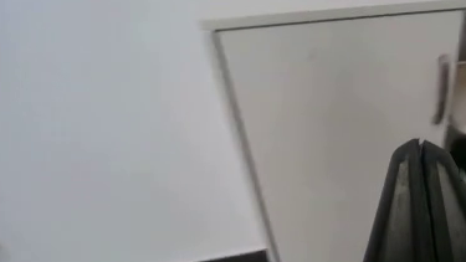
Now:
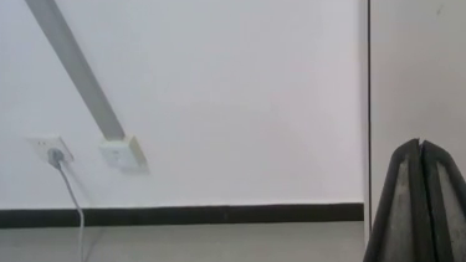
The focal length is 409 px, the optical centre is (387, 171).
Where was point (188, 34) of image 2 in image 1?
[23, 93]
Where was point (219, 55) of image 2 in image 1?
[73, 113]
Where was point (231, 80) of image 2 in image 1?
[96, 139]
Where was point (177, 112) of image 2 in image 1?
[32, 184]
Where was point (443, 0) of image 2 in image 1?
[314, 42]
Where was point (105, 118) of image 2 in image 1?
out of view
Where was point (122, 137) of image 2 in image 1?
out of view
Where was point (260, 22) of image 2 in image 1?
[118, 70]
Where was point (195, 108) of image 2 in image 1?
[56, 177]
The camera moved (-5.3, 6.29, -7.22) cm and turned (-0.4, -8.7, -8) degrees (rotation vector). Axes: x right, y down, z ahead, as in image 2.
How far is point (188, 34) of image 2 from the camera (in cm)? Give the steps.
Same point in image 1: (23, 93)
Lens distortion: small
Corrected for the turn = (23, 93) rotated by (0.4, 8.7, 8) degrees = (133, 58)
Disparity in x = 133 − 188 = -55 px
Pixels from centre = 133 − 387 = -254 px
Depth = (focal length × move right − pixels from centre × move ahead) / disparity = (409 × (-5.3) − (-254) × (-7.22)) / (-55) = (-2167.7 − 1833.88) / (-55) = -4001.58 / (-55) = 72.8 cm
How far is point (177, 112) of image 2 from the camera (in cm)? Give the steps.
Same point in image 1: (32, 184)
Lens distortion: too large to triangulate
Estimated depth ≈ 83.1 cm
